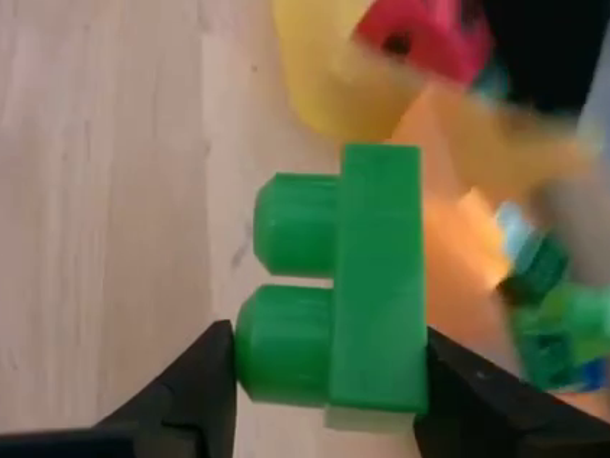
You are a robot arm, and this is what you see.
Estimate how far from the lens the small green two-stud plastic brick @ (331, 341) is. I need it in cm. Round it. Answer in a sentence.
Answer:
Measured from the camera, the small green two-stud plastic brick @ (331, 341) is 9 centimeters away.
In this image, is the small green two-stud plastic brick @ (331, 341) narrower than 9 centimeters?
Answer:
yes
